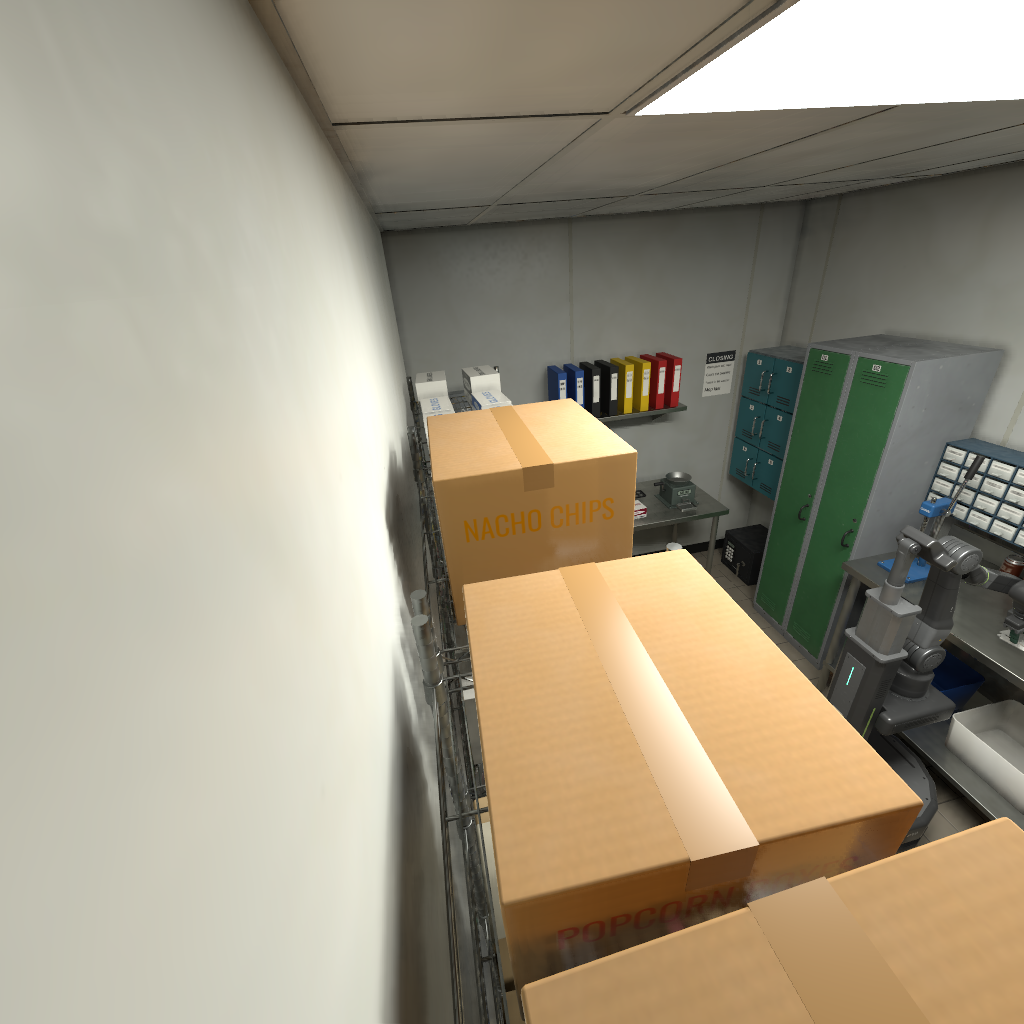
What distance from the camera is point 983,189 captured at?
78.57 inches

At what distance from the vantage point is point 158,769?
12.7cm

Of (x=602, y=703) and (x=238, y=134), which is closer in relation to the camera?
(x=238, y=134)

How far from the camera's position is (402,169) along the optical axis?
3.486 ft

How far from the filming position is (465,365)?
9.458ft

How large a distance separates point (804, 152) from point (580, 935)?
1.788 meters

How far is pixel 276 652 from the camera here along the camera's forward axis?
21.9 centimetres

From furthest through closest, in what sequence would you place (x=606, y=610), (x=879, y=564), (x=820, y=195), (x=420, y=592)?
1. (x=820, y=195)
2. (x=879, y=564)
3. (x=420, y=592)
4. (x=606, y=610)

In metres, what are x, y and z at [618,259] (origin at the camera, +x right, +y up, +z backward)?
(0.640, 1.517, -2.787)

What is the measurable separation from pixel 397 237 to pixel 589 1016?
9.650ft

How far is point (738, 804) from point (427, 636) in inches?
16.99

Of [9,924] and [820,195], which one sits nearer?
[9,924]

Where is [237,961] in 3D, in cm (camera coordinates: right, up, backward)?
(-8.8, -14.4, -14.9)

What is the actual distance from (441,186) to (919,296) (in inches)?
96.41

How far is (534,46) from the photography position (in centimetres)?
51.3

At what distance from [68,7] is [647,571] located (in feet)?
1.903

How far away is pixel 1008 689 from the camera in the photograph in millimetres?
2213

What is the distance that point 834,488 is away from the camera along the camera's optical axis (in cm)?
244.7

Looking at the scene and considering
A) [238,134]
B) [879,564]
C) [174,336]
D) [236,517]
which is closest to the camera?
[174,336]

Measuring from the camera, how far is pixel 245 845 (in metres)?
0.165

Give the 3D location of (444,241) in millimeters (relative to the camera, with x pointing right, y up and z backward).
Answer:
(-373, 1494, -2563)

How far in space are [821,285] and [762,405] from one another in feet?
2.495

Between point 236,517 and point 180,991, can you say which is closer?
point 180,991
